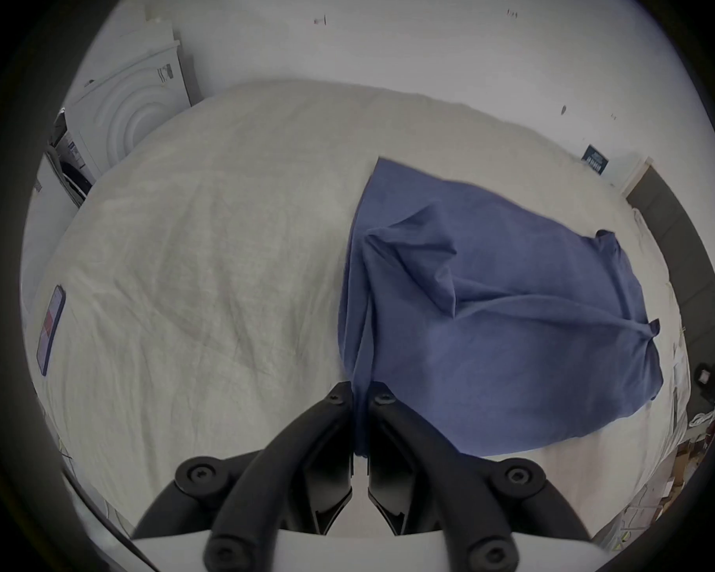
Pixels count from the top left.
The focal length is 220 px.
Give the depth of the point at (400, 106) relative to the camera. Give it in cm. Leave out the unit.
43.2

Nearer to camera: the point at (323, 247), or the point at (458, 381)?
point at (458, 381)

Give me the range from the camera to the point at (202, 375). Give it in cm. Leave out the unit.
14.2

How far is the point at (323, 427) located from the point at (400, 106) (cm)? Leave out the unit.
62.9

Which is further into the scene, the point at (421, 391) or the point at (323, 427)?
point at (421, 391)

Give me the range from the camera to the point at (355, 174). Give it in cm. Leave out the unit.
25.4

